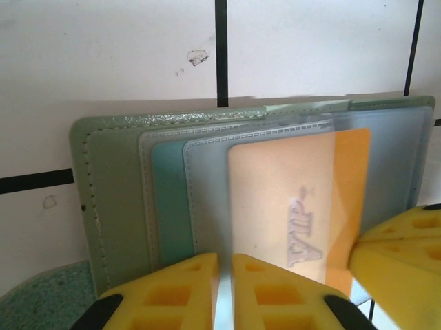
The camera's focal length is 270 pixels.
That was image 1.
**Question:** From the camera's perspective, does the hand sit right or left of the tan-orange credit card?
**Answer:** left

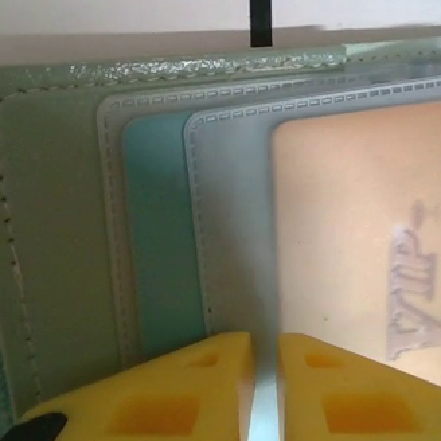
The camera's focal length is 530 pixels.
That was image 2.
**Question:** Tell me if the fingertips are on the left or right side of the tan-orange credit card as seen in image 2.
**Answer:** left

